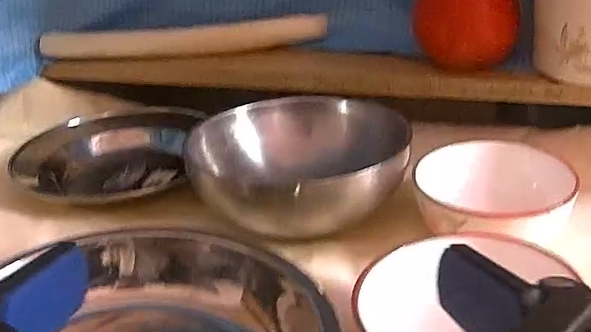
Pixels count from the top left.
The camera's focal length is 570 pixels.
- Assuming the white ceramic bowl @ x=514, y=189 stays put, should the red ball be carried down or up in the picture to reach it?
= down
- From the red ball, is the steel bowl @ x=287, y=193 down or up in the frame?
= down
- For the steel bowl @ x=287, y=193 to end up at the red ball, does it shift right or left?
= right
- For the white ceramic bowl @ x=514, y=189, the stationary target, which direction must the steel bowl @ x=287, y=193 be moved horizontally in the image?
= right
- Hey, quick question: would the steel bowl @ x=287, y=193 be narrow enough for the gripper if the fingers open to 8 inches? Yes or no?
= Yes
